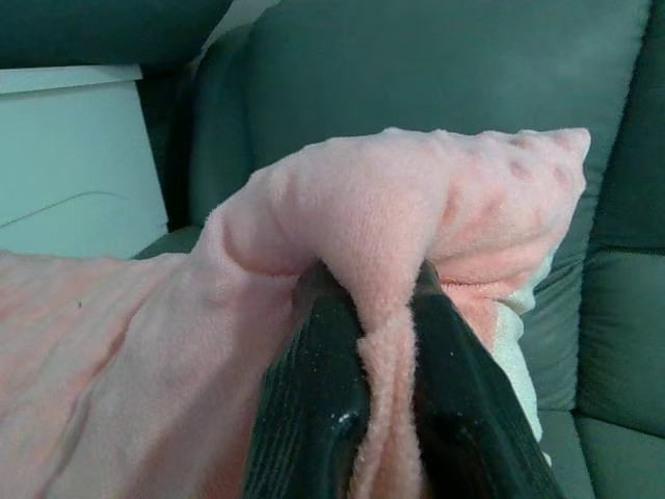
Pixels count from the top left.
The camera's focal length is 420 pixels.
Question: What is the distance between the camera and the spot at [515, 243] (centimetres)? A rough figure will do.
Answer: ~11 centimetres

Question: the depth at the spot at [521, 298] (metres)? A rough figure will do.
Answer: ~0.12 metres

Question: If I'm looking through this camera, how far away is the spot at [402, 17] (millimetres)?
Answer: ~551 millimetres

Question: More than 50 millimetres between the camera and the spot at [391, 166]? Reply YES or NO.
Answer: YES

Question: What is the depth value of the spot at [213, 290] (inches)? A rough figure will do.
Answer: ~4 inches

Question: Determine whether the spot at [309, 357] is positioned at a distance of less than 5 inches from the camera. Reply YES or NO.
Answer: YES

